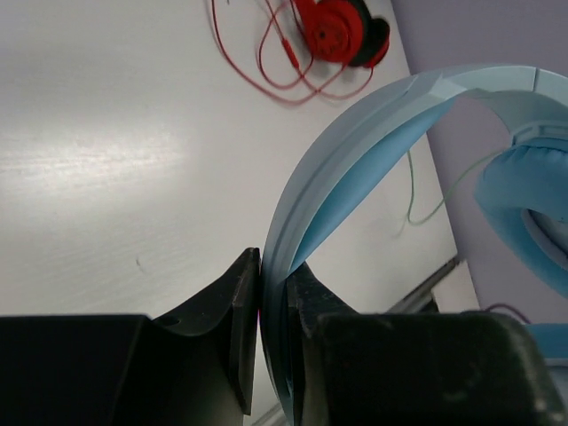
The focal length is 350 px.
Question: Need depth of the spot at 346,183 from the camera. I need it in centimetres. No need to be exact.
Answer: 12 centimetres

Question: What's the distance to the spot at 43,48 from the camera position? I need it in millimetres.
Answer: 277 millimetres

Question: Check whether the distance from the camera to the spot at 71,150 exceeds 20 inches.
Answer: nope

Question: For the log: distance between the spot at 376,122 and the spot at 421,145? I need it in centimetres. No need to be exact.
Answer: 68 centimetres

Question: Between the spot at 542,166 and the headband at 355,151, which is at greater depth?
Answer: the spot at 542,166

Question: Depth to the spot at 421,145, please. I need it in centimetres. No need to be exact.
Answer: 73 centimetres

